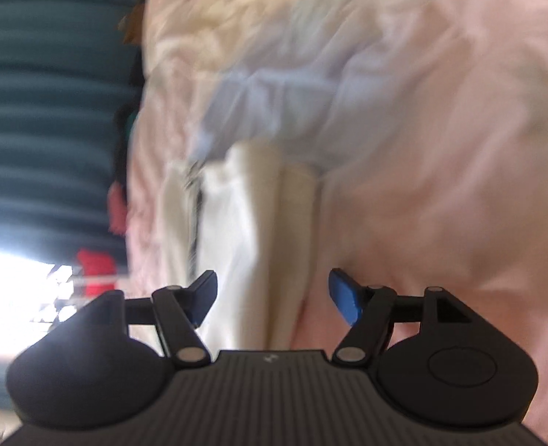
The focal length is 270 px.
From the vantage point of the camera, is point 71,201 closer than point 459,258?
No

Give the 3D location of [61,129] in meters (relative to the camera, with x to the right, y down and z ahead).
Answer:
(-1.235, -0.531, 1.157)

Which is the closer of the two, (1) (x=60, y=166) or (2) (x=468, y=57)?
(2) (x=468, y=57)

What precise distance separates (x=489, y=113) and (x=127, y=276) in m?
1.527

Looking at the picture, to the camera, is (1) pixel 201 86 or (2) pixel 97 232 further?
(2) pixel 97 232

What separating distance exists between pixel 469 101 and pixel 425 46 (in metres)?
0.047

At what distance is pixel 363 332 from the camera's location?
68 mm

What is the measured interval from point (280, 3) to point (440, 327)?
0.320 m

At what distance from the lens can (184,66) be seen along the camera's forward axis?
0.396 m

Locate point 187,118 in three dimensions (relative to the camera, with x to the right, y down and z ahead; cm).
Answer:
(-13.7, -16.6, 39.5)

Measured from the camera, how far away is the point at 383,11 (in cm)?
13.7

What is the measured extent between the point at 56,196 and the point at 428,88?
5.772 ft

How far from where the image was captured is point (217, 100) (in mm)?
318

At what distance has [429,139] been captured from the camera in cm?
12.4

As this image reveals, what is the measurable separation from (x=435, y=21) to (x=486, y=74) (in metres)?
0.051

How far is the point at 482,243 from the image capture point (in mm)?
100

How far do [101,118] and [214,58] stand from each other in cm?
139.2

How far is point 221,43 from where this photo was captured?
315 mm

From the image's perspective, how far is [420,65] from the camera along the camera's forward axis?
124 millimetres

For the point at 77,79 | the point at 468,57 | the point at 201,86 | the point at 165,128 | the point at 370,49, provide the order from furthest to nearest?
1. the point at 77,79
2. the point at 165,128
3. the point at 201,86
4. the point at 370,49
5. the point at 468,57

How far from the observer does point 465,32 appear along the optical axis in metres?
0.096

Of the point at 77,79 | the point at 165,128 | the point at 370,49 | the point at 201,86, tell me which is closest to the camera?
the point at 370,49

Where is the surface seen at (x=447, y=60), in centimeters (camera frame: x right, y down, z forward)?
(9.8, -9.0, 11.0)
